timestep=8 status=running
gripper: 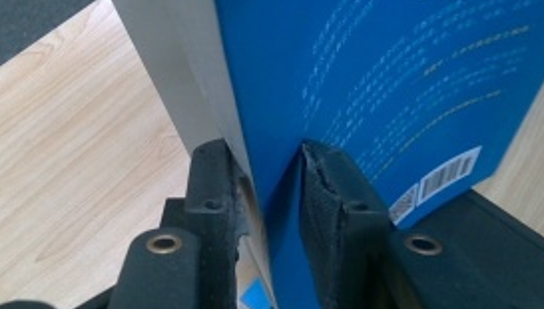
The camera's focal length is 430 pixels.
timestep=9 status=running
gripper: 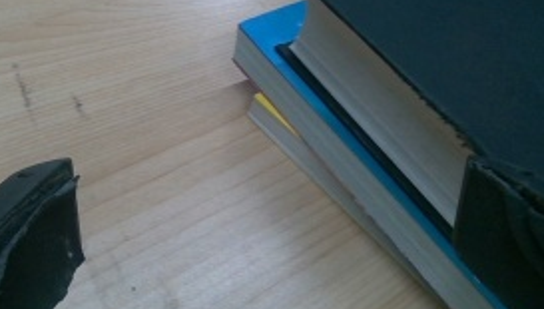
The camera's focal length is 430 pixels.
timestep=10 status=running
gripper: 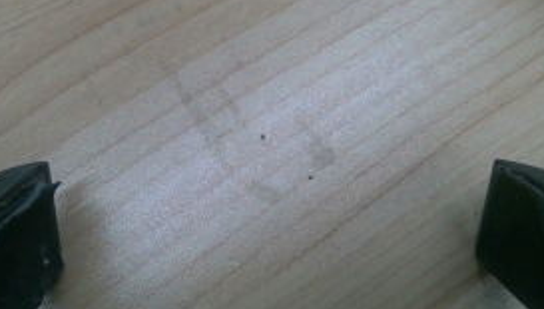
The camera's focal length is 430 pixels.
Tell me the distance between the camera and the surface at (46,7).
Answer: Looking through the camera, the surface at (46,7) is about 4.3 inches away.
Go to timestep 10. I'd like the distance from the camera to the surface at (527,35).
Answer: Relative to the camera, the surface at (527,35) sits at a depth of 4.7 inches.
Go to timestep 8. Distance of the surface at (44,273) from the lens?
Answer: The estimated depth of the surface at (44,273) from the camera is 12.1 inches.
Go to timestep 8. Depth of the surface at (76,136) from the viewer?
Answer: The camera is separated from the surface at (76,136) by 14.2 inches.
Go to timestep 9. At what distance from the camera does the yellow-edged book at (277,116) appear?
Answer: In camera coordinates, the yellow-edged book at (277,116) has a depth of 7.5 inches.
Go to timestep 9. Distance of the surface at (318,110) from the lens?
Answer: The camera is separated from the surface at (318,110) by 6.7 inches.
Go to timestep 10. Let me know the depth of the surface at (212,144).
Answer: The surface at (212,144) appears at a camera distance of 4.1 inches.
